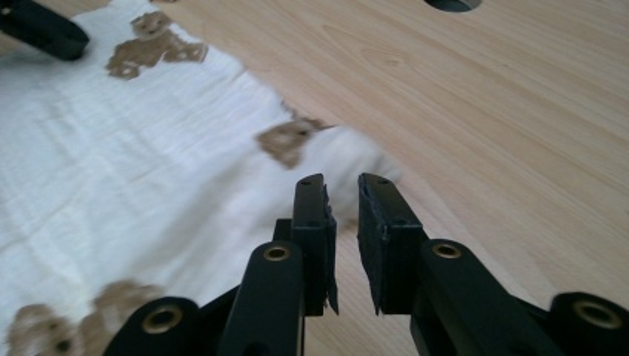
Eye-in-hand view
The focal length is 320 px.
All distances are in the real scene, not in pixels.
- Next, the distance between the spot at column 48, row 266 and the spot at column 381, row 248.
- 17.1 cm
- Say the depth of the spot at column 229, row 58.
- 23.0 cm
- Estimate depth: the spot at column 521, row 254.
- 16.1 cm
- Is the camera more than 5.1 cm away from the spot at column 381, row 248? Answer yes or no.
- Yes
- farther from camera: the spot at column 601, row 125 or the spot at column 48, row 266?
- The spot at column 601, row 125
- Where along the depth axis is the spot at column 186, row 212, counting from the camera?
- 17.1 cm
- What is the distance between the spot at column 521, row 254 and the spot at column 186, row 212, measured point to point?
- 17.4 cm
